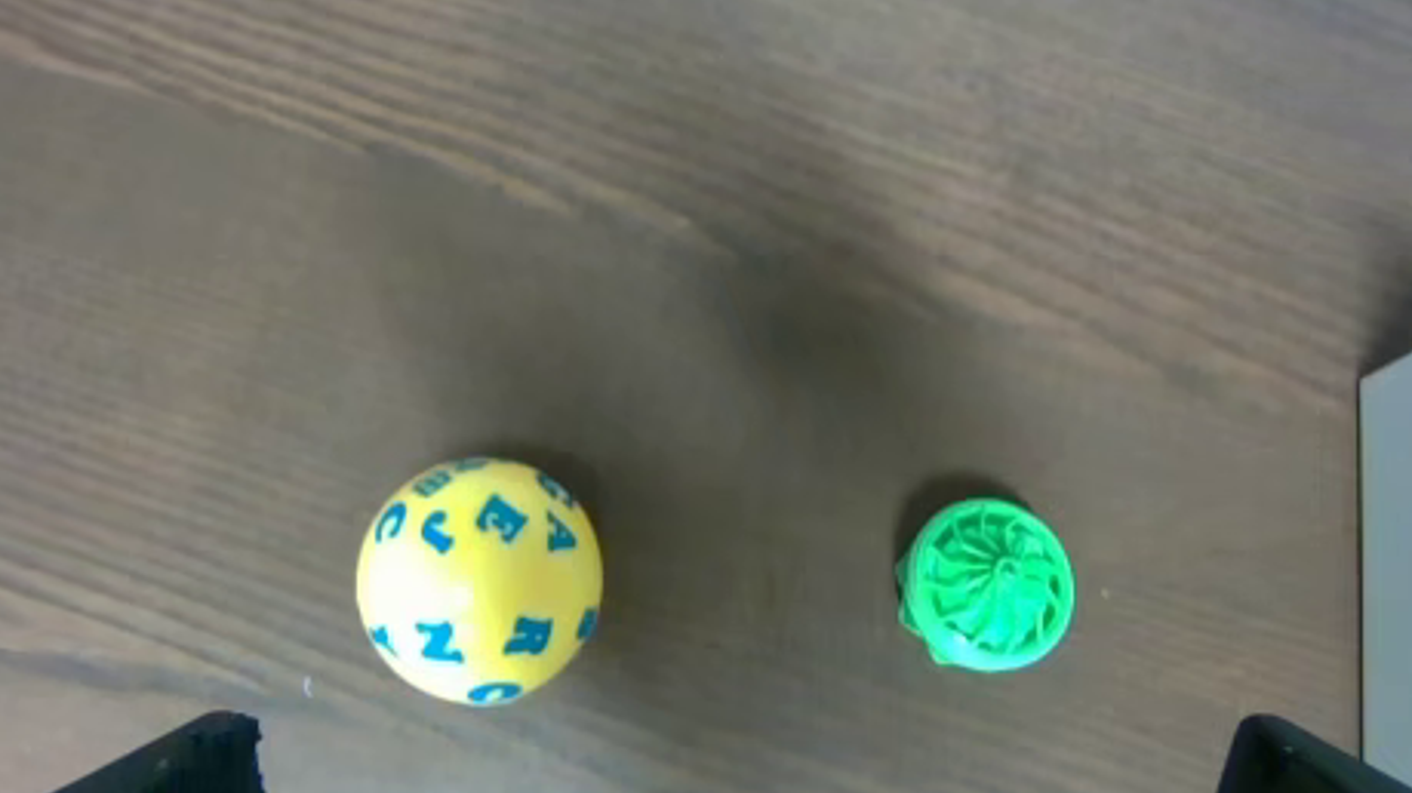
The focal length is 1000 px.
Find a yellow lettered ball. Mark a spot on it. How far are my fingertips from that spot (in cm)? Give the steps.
Where the fingertips would meet: at (715, 770), depth ≈ 9.5 cm
Yellow lettered ball: at (478, 564), depth ≈ 24.8 cm
Forward = object depth − fingertip depth = 24.8 − 9.5 = 15.3 cm
Right of the fingertips ≈ -6.1 cm
Down from the fingertips ≈ 0.3 cm
Total distance = √(forward² + right² + down²) = √(15.3² + (-6.1)² + 0.3²) = 16.5 cm
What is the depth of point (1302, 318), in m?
0.378
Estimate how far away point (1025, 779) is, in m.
0.310
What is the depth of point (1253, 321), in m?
0.374
